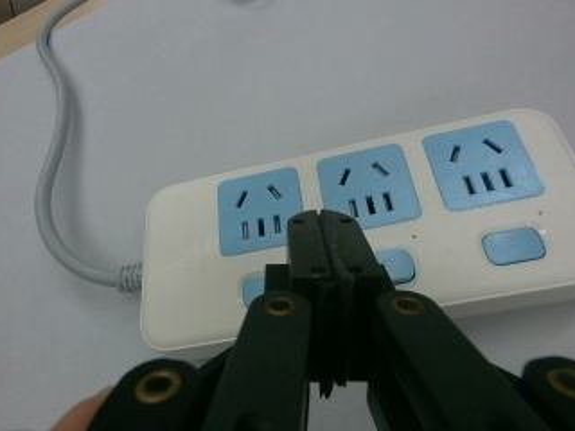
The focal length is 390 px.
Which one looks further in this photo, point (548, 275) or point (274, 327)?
point (548, 275)

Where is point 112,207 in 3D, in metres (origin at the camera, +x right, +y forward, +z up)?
(-0.092, 0.204, 0.004)

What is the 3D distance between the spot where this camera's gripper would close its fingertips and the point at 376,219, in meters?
0.034

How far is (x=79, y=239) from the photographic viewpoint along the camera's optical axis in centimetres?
19.9

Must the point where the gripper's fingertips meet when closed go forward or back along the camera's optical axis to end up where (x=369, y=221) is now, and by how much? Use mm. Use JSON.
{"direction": "forward", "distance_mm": 26}

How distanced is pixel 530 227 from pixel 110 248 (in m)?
0.180

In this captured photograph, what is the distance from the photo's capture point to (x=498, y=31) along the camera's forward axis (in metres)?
0.202

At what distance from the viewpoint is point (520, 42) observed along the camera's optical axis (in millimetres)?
196

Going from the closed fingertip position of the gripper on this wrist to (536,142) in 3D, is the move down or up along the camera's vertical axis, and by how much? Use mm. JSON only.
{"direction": "up", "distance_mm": 34}

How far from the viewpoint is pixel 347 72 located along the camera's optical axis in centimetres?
21.1

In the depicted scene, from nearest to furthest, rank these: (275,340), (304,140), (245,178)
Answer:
(275,340) → (245,178) → (304,140)

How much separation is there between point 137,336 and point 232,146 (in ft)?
0.337

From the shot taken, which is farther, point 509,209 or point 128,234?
point 128,234

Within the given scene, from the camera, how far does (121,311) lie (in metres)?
0.176

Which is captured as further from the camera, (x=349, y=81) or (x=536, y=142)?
(x=349, y=81)

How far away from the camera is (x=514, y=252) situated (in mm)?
124

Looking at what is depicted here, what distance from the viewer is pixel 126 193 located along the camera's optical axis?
20.6 centimetres

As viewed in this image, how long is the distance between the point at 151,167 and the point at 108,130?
46 mm

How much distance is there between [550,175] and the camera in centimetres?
13.3

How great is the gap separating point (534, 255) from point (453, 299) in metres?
0.029

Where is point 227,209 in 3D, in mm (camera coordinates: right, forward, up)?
(-24, 155, 3)

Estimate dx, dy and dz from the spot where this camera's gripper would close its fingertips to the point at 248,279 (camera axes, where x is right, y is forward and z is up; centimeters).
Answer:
(-2.3, 2.7, -1.5)

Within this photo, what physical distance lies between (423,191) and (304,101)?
9.4 centimetres

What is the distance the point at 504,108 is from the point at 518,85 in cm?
1.6

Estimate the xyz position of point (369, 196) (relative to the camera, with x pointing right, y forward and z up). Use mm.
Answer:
(30, 144, 7)

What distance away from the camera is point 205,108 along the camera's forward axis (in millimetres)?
221

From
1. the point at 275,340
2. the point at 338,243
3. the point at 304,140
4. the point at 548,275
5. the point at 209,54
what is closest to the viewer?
the point at 275,340
